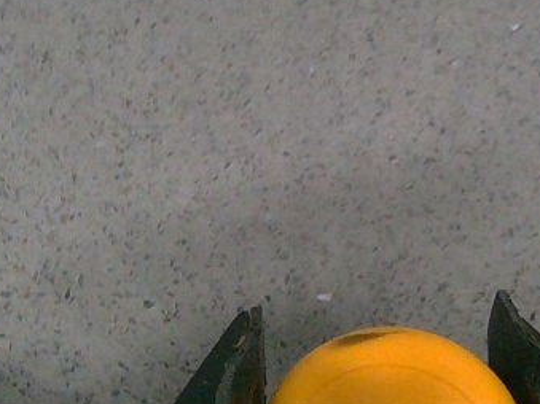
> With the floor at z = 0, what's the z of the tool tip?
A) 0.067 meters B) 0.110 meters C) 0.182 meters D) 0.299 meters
B
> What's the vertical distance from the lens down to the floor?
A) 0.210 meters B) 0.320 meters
A
